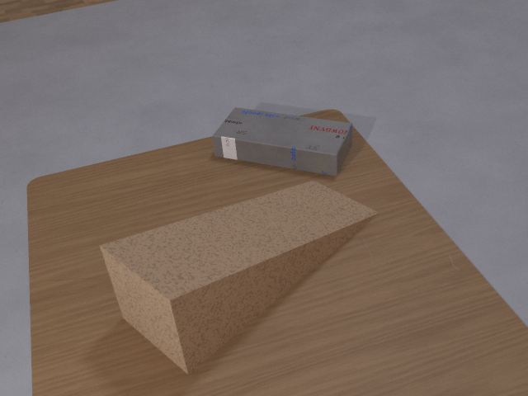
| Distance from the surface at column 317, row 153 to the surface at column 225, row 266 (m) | 0.153 |
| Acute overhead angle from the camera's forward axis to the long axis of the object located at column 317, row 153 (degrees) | 66 |
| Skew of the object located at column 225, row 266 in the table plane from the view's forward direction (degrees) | 47 |
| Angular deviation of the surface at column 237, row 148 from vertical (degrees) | 0 |
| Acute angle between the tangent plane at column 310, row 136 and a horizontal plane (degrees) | 0 |
